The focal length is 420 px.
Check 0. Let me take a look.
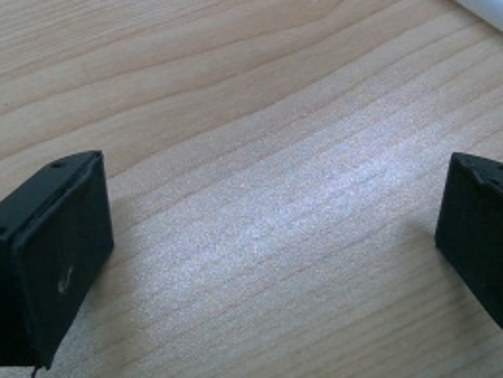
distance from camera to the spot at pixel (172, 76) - 124 mm
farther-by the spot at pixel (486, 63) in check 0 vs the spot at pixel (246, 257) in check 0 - 26 mm
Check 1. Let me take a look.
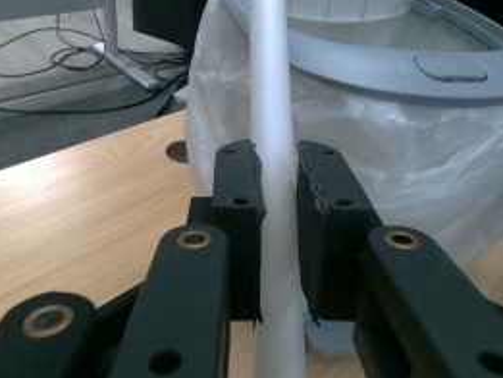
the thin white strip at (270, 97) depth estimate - 120 mm
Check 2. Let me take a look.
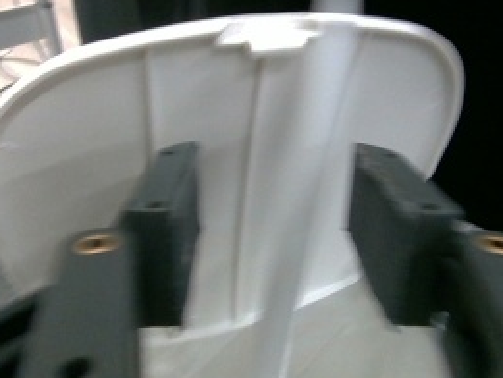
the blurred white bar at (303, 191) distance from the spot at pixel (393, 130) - 41 mm
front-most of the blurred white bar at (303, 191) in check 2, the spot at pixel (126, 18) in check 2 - The blurred white bar at (303, 191) in check 2
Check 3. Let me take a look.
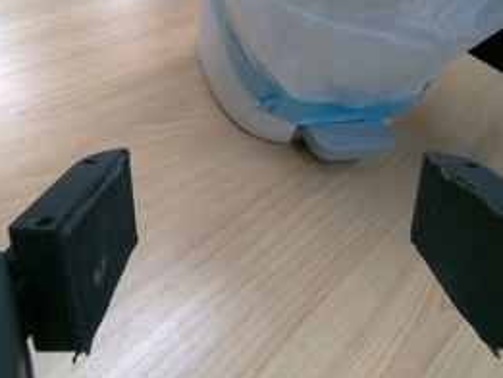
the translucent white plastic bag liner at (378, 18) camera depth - 220 mm
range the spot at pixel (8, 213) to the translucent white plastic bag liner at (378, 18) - 234 mm
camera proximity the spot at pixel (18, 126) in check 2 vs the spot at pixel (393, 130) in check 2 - The spot at pixel (18, 126) in check 2
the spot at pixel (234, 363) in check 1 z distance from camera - 338 mm
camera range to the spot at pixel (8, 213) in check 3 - 240 mm
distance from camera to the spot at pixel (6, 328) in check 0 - 65 mm
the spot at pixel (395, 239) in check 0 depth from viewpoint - 105 mm
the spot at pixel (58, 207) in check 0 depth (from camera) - 72 mm
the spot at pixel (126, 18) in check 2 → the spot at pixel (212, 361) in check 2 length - 1587 mm
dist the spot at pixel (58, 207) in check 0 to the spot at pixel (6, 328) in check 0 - 21 mm
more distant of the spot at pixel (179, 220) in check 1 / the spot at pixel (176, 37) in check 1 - The spot at pixel (176, 37) in check 1
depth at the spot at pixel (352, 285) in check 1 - 86 mm
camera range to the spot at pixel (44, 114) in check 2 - 108 mm
